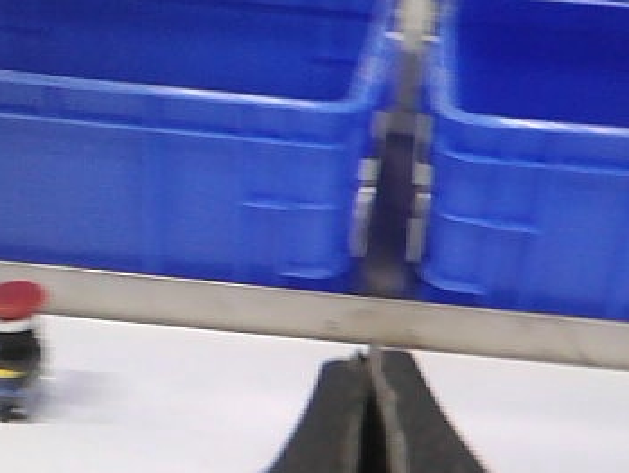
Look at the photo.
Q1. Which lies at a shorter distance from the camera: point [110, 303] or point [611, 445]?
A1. Point [611, 445]

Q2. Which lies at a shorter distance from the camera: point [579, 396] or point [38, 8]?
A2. Point [579, 396]

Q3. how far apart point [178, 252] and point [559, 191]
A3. 261 mm

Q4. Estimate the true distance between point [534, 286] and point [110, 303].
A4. 294 mm

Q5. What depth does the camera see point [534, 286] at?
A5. 588 mm

